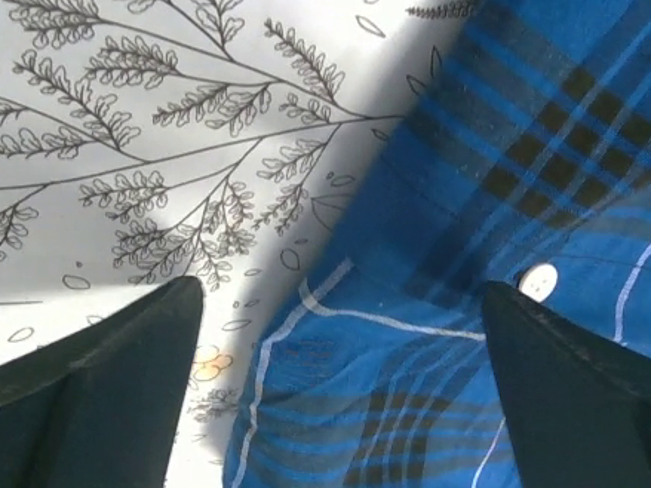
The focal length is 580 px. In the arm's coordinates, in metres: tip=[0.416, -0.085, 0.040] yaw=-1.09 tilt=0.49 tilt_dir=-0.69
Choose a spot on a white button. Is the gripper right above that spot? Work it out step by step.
White button: pixel (540, 278)
Where the gripper would land: (336, 287)
Offset right in the picture: about 0.051 m
Offset up in the picture: about -0.003 m
Picture right, in the arm's axes = (cos(yaw), sin(yaw)) = (cos(-1.09), sin(-1.09)) = (0.462, -0.887)
Picture up, in the arm's axes = (-sin(yaw), cos(yaw)) = (0.887, 0.462)
Move = offset right * picture right + offset up * picture up = 0.051 * (0.462, -0.887) + (-0.003) * (0.887, 0.462) = (0.021, -0.047) m
New position = tip + move = (0.416, -0.085) + (0.021, -0.047) = (0.437, -0.132) m
Length of the move = sqrt(0.021^2 + (-0.047)^2) = 0.051 m
Lined up (within 0.02 m)? 0.051 >= 0.02, so no
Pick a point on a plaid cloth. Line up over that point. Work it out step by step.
Plaid cloth: pixel (622, 128)
Where the gripper would land: (336, 287)
Offset right in the picture: about 0.062 m
Offset up in the picture: about 0.042 m
Picture right, in the arm's axes = (cos(yaw), sin(yaw)) = (cos(-1.09), sin(-1.09)) = (0.462, -0.887)
Picture up, in the arm's axes = (-sin(yaw), cos(yaw)) = (0.887, 0.462)
Move = offset right * picture right + offset up * picture up = 0.062 * (0.462, -0.887) + 0.042 * (0.887, 0.462) = (0.066, -0.036) m
New position = tip + move = (0.416, -0.085) + (0.066, -0.036) = (0.482, -0.121) m
Length of the move = sqrt(0.066^2 + (-0.036)^2) = 0.075 m
Lined up before moving (within 0.02 m)? 0.075 >= 0.02, so no
